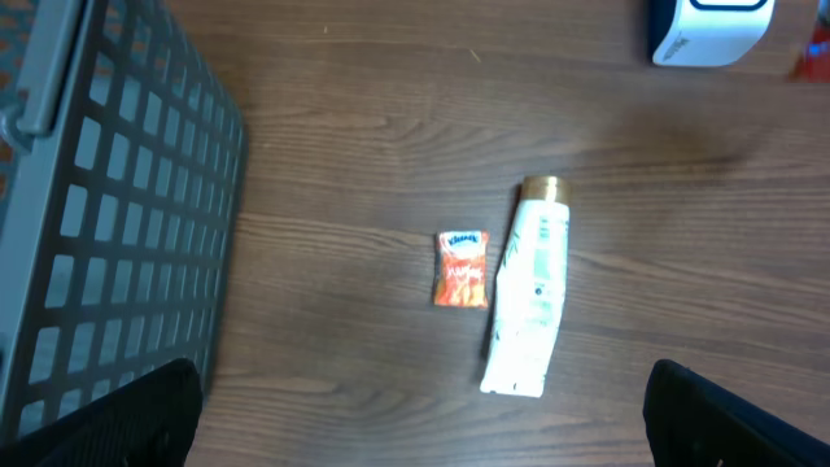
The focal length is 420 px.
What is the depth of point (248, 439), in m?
0.42
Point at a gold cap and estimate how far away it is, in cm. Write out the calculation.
Location: (549, 188)
Edge pixels: (523, 186), (570, 192)
Apparent size = sqrt((570 - 523)**2 + (192 - 186)**2) = 47 px
Real size ~ 4.4 cm
Distance = focal length * real size / apparent size = 420 * 4.4 / 47 = 39.3 cm
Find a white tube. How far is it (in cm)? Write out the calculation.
Location: (534, 265)
Edge pixels: (514, 395), (547, 177)
Apparent size = sqrt((547 - 514)**2 + (395 - 177)**2) = 220 px
Real size ~ 20.9 cm
Distance = focal length * real size / apparent size = 420 * 20.9 / 220 = 39.9 cm
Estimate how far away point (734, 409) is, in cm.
6.7
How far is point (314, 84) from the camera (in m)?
0.47
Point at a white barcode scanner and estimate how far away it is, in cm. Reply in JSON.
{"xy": [704, 31], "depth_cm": 40.1}
